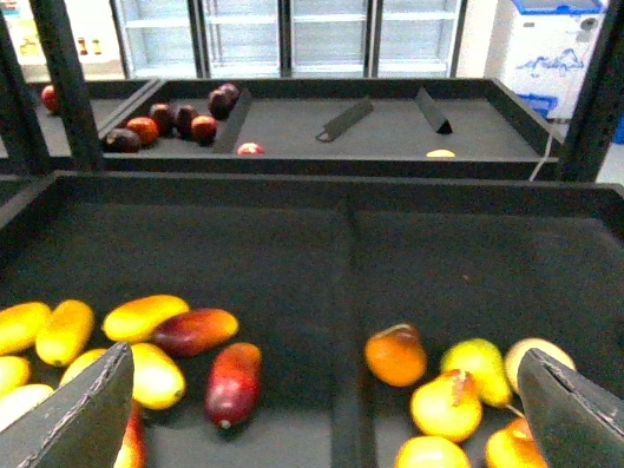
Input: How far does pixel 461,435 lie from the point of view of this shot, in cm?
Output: 50 centimetres.
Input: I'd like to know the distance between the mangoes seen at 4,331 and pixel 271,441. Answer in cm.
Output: 41 centimetres.
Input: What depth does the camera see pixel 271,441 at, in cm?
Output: 52 centimetres.
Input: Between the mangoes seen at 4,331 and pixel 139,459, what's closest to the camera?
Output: Pixel 139,459.
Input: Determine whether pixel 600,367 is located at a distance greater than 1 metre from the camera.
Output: No.
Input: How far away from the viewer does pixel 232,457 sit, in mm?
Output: 499 millimetres.
